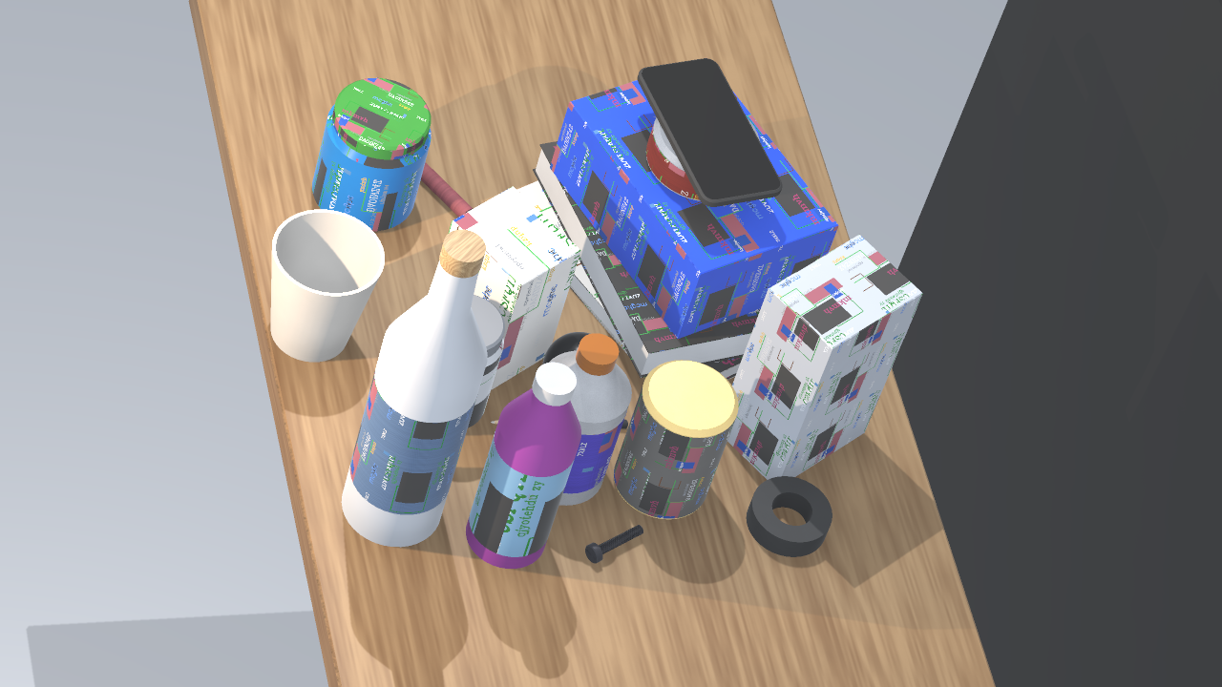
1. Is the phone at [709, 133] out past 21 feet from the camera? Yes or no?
no
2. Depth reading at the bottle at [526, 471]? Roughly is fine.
about 9 feet
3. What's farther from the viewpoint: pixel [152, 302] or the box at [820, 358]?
pixel [152, 302]
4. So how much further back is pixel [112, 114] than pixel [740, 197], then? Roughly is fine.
about 4 feet
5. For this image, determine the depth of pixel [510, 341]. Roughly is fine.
about 10 feet
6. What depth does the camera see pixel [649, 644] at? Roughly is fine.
about 10 feet
